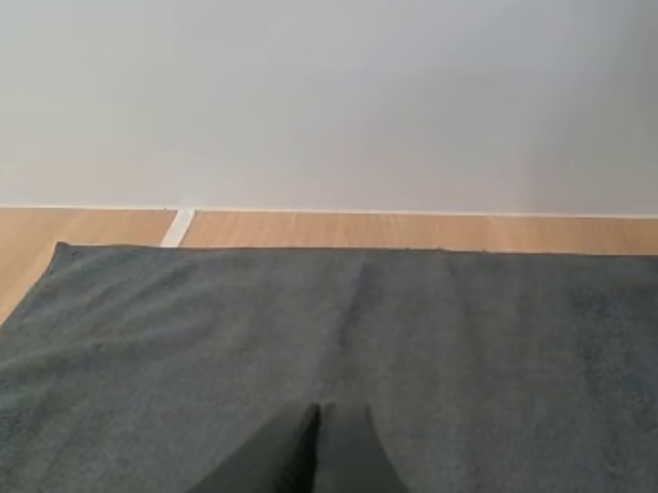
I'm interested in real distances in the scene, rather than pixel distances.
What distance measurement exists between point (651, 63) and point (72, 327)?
1.179ft

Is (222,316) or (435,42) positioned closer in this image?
(222,316)

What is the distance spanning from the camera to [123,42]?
0.455 m

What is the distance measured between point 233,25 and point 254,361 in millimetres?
206

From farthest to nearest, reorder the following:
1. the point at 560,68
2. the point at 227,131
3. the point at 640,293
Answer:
the point at 227,131 > the point at 560,68 > the point at 640,293

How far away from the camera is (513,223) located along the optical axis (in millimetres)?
474

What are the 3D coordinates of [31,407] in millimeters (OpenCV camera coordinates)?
(-131, 71, 337)

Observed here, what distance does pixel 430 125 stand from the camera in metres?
0.461

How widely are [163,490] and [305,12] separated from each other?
0.276 metres

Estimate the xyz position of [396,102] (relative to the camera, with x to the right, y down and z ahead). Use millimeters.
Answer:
(42, -89, 455)

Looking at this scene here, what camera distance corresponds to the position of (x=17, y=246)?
1.545 ft

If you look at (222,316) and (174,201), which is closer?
(222,316)

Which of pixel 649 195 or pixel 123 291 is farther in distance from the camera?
pixel 649 195

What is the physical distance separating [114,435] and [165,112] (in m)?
0.227

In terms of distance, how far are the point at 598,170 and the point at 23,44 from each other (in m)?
0.366

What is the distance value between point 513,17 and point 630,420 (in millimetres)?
240

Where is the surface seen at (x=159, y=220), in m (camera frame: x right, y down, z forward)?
(-0.110, -0.017, 0.495)

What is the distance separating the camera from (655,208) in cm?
47.3

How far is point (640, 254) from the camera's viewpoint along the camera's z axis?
1.436 feet

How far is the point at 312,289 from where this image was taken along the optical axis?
41.1 centimetres

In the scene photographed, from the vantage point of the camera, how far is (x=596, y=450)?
292 mm

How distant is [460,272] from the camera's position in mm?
419

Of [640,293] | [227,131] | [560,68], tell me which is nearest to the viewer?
[640,293]
